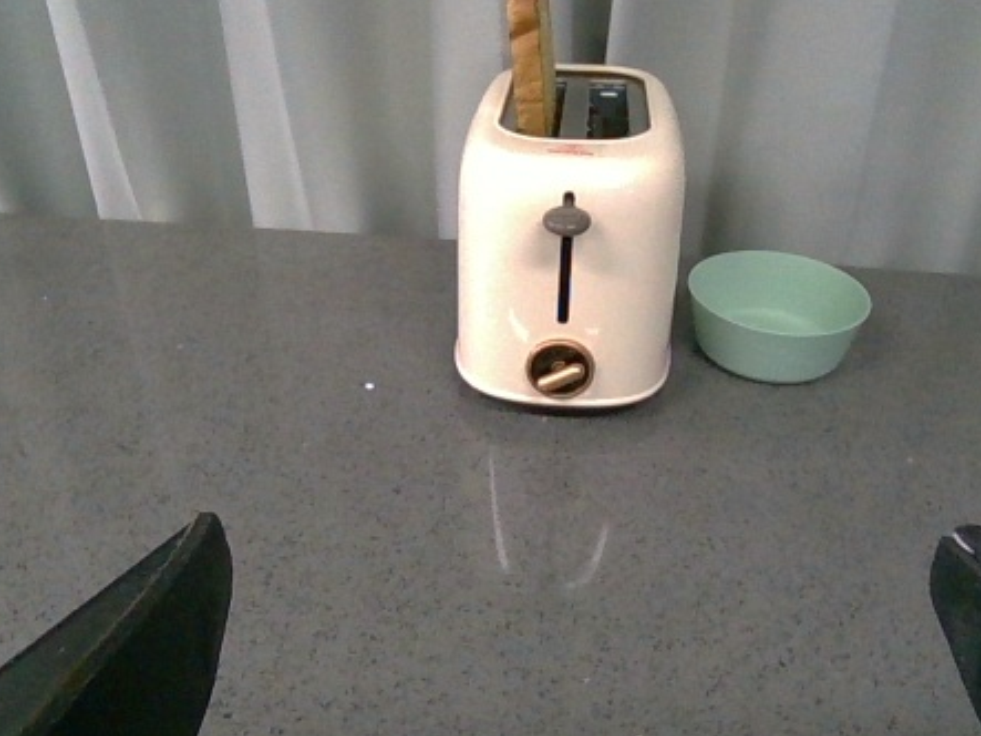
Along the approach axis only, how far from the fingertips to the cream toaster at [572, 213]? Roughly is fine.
35 cm ahead.

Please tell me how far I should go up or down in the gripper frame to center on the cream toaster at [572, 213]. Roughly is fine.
The gripper should go 9 cm down.

